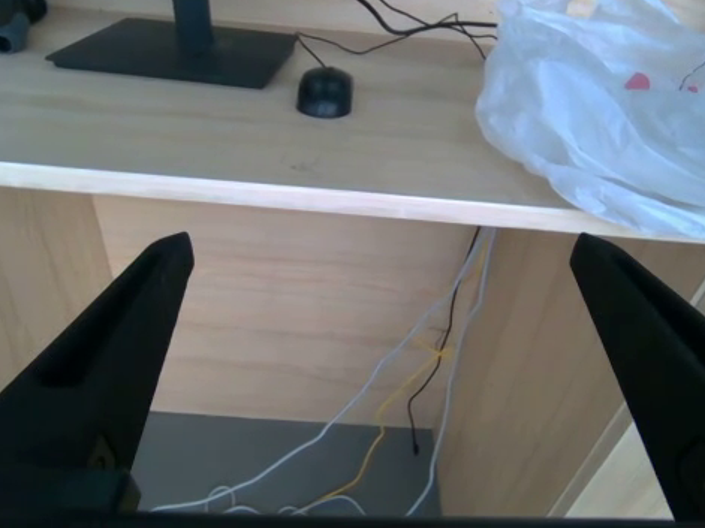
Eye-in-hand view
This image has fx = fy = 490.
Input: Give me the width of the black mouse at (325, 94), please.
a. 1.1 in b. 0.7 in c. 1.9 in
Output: c.
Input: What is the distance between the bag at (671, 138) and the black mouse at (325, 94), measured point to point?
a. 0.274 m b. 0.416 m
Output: a.
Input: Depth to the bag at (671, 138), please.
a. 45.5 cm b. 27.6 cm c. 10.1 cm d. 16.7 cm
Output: b.
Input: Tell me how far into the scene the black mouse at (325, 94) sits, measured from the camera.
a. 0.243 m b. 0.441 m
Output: b.
